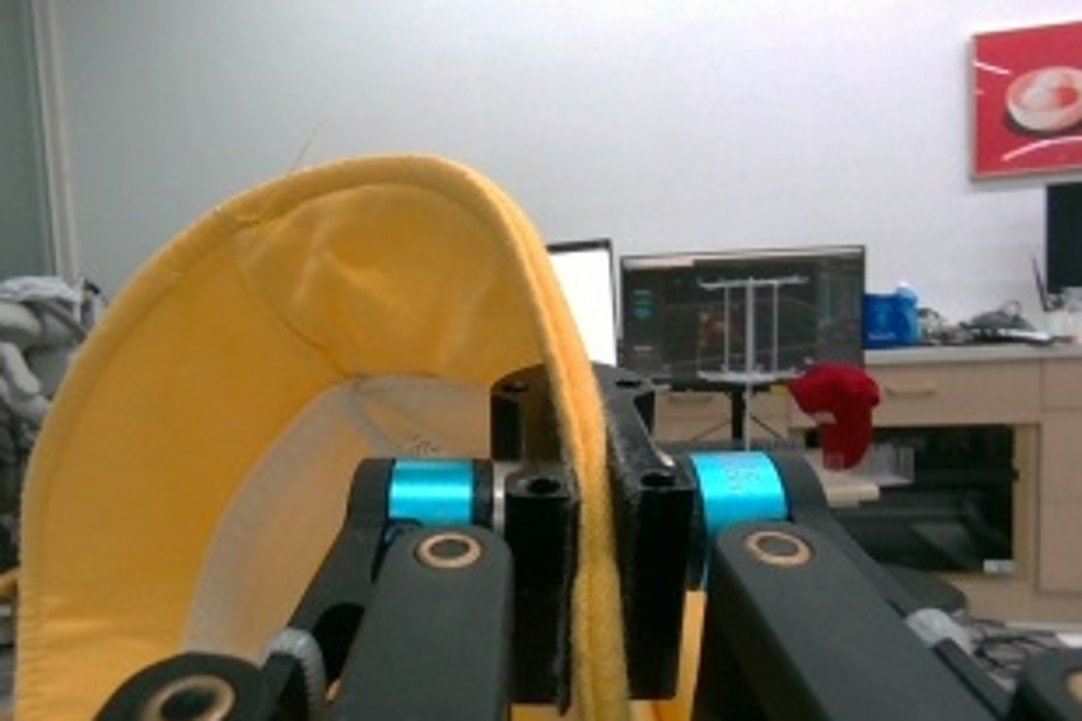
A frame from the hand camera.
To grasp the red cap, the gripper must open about 0.1 meters.
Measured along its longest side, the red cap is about 0.2 meters.
